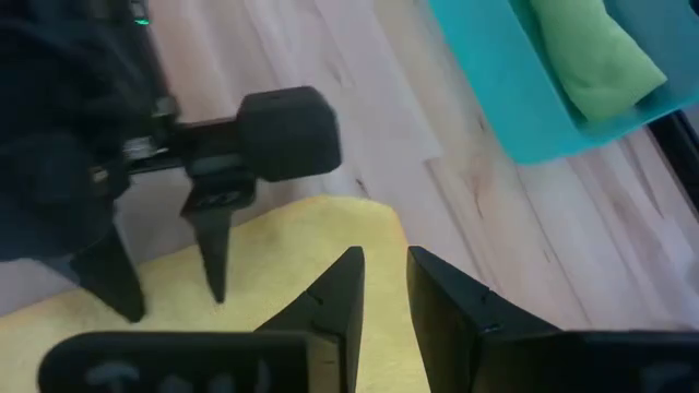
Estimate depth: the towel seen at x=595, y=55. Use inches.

11.5 in.

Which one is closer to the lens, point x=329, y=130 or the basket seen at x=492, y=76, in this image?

Point x=329, y=130 is nearer.

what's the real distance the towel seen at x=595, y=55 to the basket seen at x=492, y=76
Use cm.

Roughly 10.1 cm in a straight line.

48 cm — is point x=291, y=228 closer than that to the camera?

Yes.

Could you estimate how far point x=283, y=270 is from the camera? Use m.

Estimated at 0.216 m.

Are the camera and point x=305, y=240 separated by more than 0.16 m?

Yes.

